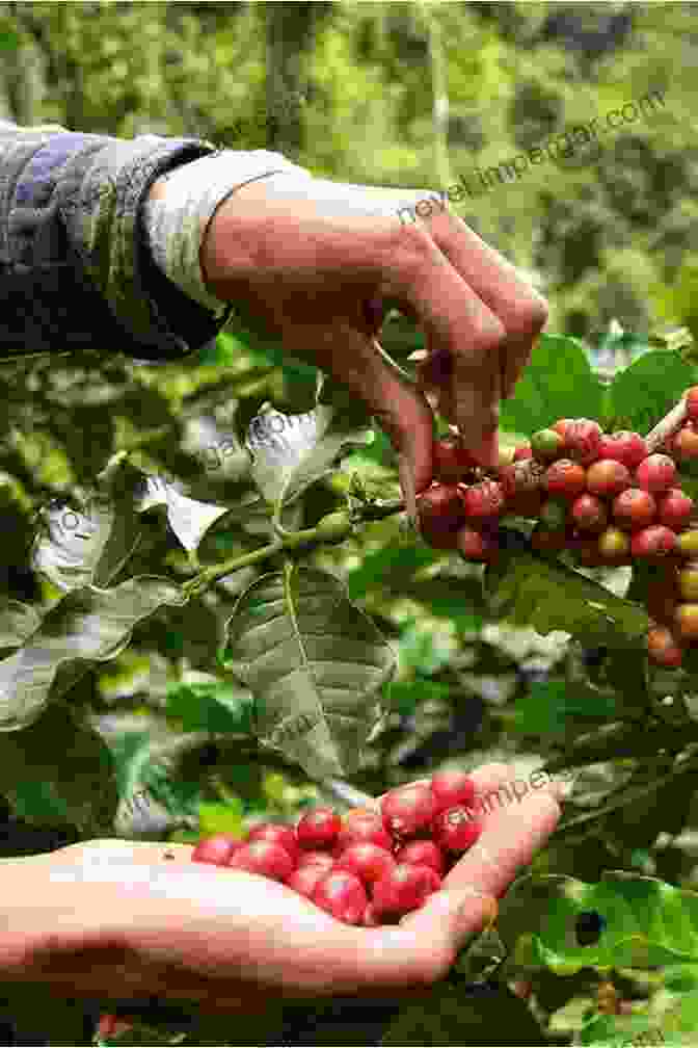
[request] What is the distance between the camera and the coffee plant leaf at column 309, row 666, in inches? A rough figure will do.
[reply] 24
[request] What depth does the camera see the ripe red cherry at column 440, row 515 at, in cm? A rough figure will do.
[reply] 61
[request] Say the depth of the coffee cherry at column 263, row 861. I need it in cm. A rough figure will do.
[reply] 58
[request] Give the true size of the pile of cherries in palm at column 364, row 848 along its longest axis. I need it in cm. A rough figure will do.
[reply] 8
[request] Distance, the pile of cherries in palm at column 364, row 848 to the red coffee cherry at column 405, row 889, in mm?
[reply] 26
